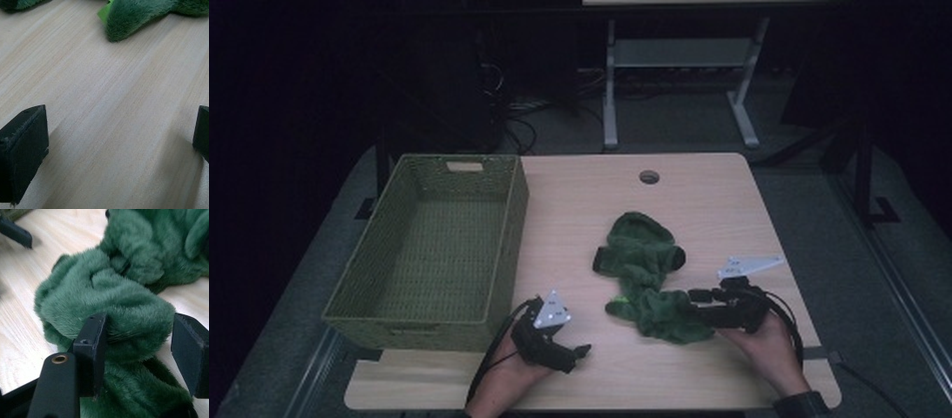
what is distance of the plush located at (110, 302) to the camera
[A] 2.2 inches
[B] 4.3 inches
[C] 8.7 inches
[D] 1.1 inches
B
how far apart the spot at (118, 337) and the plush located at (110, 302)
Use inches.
0.8 inches
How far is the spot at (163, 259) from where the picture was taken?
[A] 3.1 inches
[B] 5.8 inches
B
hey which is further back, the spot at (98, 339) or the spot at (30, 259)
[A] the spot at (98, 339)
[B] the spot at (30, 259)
B
